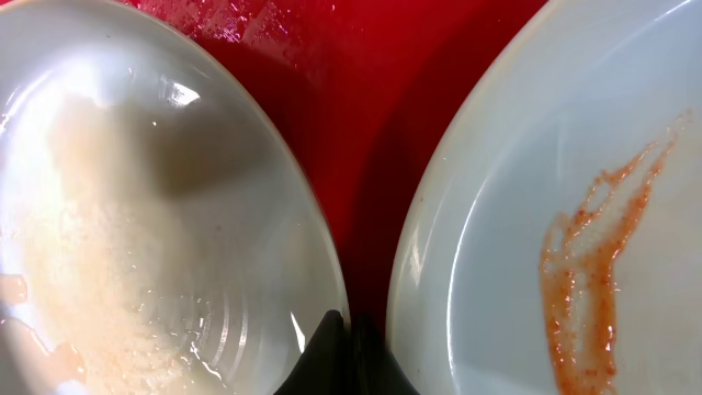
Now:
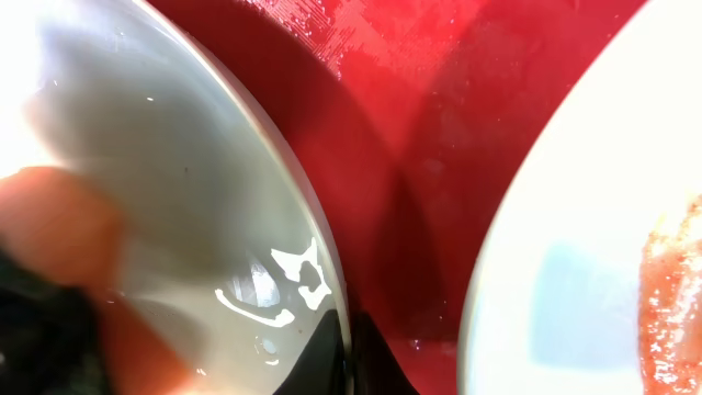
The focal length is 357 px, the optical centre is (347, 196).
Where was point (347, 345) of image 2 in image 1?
on the gripper
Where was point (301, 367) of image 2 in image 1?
on the gripper
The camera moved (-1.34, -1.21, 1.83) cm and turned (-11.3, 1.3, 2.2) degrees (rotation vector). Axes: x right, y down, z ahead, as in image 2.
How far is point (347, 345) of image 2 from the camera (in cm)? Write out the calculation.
In image 1: it moves with the camera, so can't triangulate
Depth by eye ≈ 8.8 cm
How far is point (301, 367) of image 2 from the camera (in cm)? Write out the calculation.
In image 1: it moves with the camera, so can't triangulate
Depth by eye ≈ 6.3 cm
